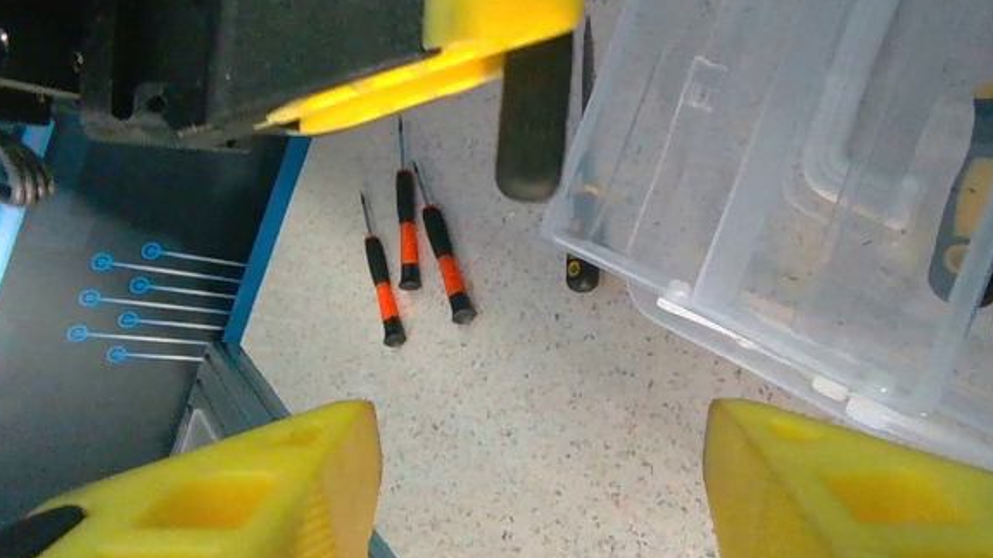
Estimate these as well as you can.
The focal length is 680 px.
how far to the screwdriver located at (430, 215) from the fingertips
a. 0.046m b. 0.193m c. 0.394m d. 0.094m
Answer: c.
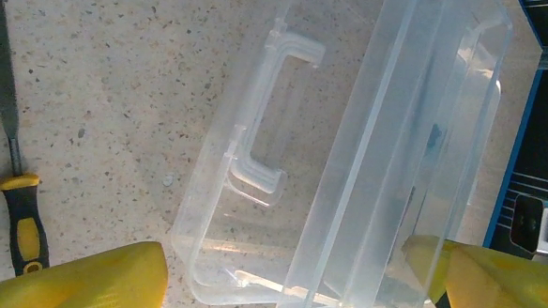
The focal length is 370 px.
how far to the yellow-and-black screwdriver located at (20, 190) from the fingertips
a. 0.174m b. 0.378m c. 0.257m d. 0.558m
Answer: a.
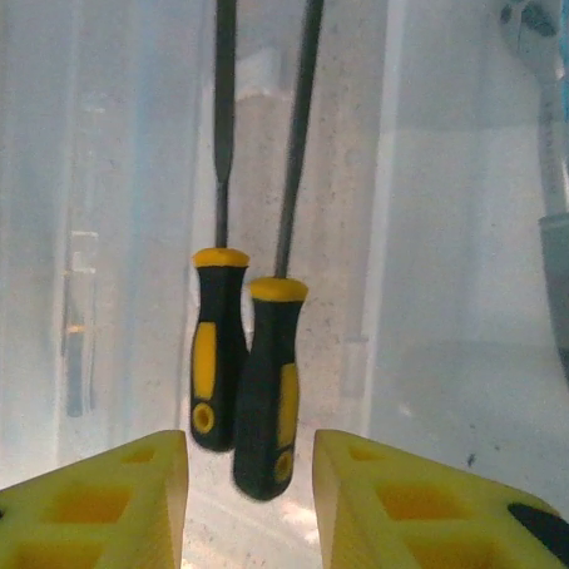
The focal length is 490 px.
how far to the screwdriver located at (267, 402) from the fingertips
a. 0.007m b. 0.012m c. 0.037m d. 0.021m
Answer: c.
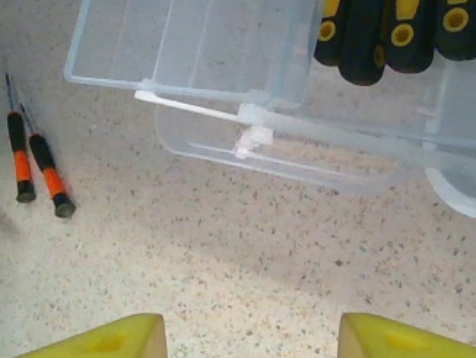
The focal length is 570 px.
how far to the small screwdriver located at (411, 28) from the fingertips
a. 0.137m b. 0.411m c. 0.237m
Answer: a.
